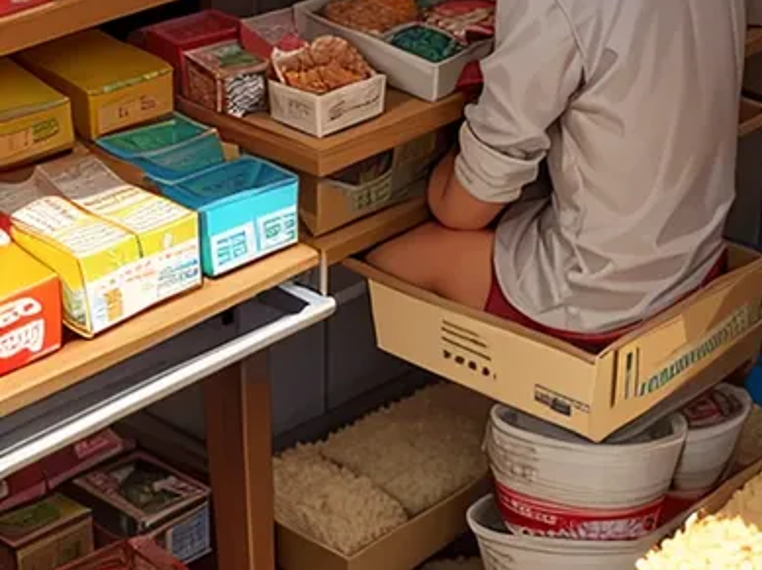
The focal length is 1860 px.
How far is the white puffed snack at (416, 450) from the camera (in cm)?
298.8
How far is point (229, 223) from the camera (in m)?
2.227
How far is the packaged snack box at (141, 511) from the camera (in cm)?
270.3
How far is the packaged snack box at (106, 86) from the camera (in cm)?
231.8
